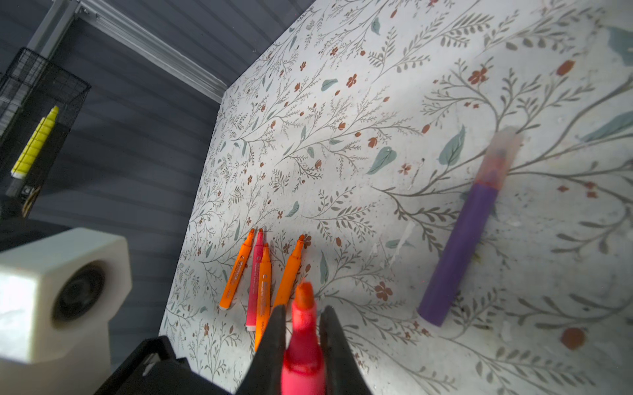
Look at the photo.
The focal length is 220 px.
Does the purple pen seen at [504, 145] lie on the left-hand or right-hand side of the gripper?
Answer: right
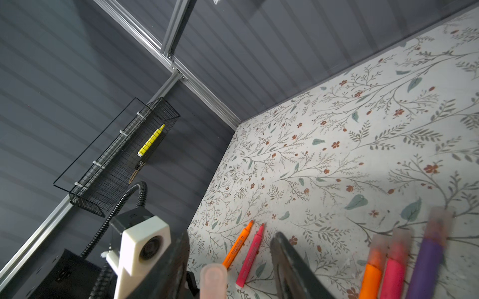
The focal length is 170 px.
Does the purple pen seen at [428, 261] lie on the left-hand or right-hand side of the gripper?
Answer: right
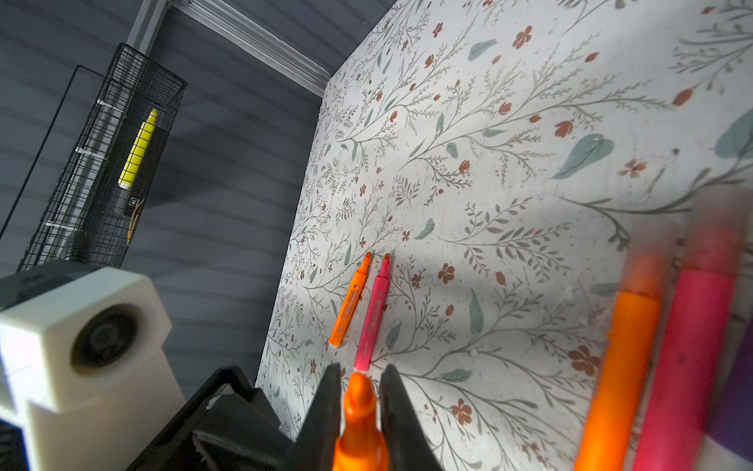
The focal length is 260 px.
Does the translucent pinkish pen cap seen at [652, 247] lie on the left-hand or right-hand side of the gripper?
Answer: right
